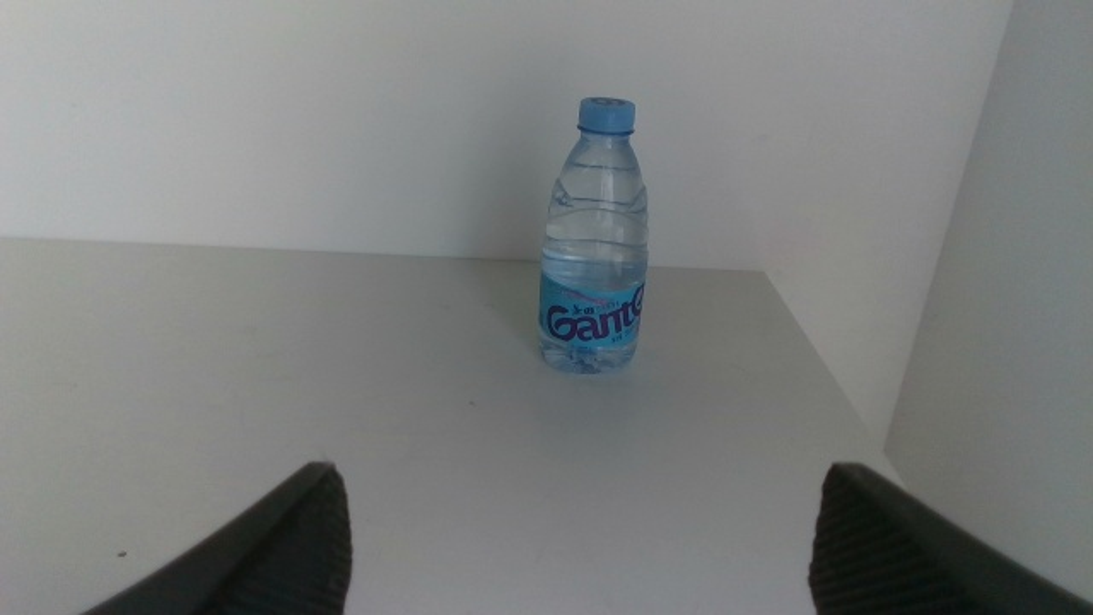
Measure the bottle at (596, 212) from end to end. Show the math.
True span ≈ 17.1 cm
Endpoints: (588, 373), (602, 99)
Span in pixels = √((602 − 588)² + (373 − 99)²) = 274 px
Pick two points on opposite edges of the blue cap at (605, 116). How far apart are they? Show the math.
True span ≈ 3.3 cm
Endpoints: (579, 116), (634, 116)
Span in pixels = 634 − 579 = 55 px
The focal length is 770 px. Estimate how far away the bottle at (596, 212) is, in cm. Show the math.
Depth = focal length × true span ÷ span in pixels = 770 × 17.1 ÷ 274 = 48.1 cm
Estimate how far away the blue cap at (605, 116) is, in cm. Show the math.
Depth = focal length × true span ÷ span in pixels = 770 × 3.3 ÷ 55 = 46.2 cm
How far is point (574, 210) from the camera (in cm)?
47.1
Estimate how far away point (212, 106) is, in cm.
59.2
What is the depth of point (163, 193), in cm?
62.0
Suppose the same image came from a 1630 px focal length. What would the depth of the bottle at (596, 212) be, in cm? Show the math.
Depth = focal length × true span ÷ span in pixels = 1630 × 17.1 ÷ 274 = 101.7 cm
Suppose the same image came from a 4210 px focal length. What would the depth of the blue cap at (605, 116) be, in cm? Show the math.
Depth = focal length × true span ÷ span in pixels = 4210 × 3.3 ÷ 55 = 252.6 cm
